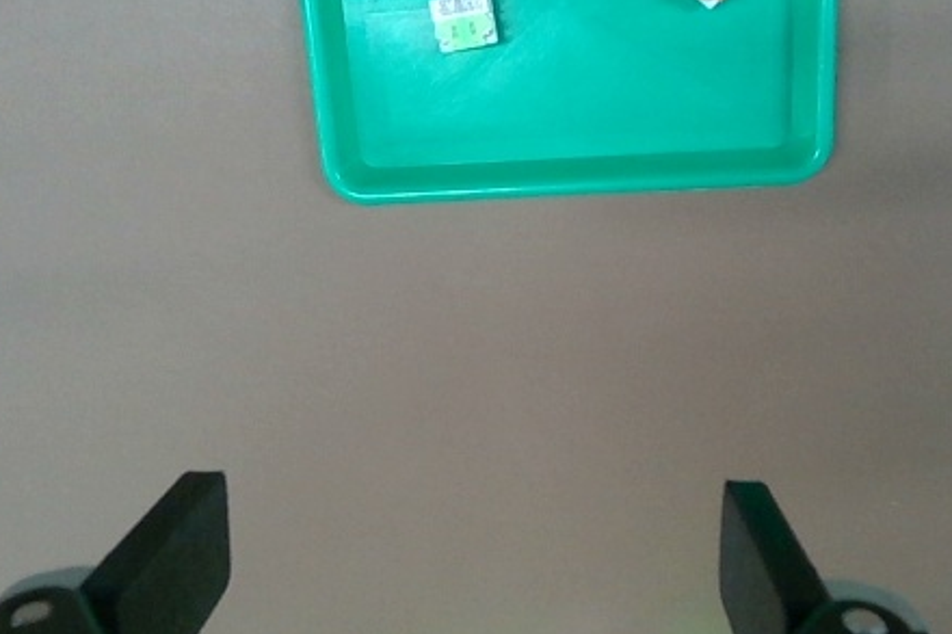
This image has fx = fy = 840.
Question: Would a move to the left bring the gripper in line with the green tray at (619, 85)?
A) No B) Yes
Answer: A

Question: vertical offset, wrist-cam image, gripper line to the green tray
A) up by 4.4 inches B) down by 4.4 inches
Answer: A

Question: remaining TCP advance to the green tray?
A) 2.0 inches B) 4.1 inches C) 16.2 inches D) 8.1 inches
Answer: C

